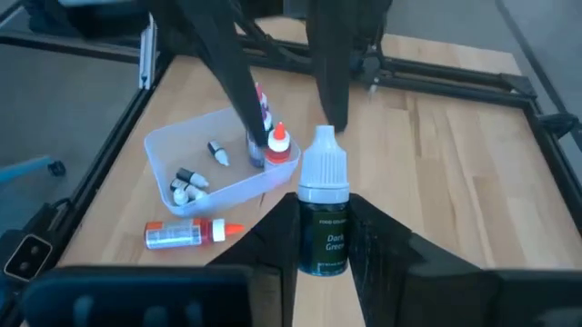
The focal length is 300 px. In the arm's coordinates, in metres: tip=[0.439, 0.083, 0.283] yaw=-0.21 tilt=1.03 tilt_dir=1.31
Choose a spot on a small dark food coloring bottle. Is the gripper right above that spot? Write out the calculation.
Small dark food coloring bottle: at (324, 231)
Going straight down, the gripper lands at: (318, 214)
Error right in the image ≈ -0.001 m
Error up in the image ≈ -0.011 m
Image right, in the arm's axes = (cos(yaw), sin(yaw)) = (cos(-0.21), sin(-0.21)) = (0.978, -0.208)
Image up, in the arm's axes = (-sin(yaw), cos(yaw)) = (0.208, 0.978)
Move = error right × image right + error up × image up = -0.001 × (0.978, -0.208) + (-0.011) × (0.208, 0.978) = (-0.003, -0.011) m
Target = tip + move = (0.439, 0.083) + (-0.003, -0.011) = (0.436, 0.072) m
Length of the move = √((-0.003)² + (-0.011)²) = 0.011 m
Lined up (within 0.02 m)? 0.011 < 0.02, so yes
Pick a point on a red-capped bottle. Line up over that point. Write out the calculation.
Red-capped bottle: at (182, 233)
Going straight down, the gripper lands at: (318, 214)
Error right in the image ≈ -0.122 m
Error up in the image ≈ 0.103 m (as if seen from straight overhead; perspective puts the point's pixel below the landing spot)
Image right, in the arm's axes = (cos(yaw), sin(yaw)) = (cos(-0.21), sin(-0.21)) = (0.978, -0.208)
Image up, in the arm's axes = (-sin(yaw), cos(yaw)) = (0.208, 0.978)
Move = error right × image right + error up × image up = -0.122 × (0.978, -0.208) + 0.103 × (0.208, 0.978) = (-0.098, 0.126) m
Target = tip + move = (0.439, 0.083) + (-0.098, 0.126) = (0.341, 0.209) m
Length of the move = √((-0.098)² + 0.126²) = 0.160 m
Lined up before moving (within 0.02 m)? 0.160 ≥ 0.02, so no
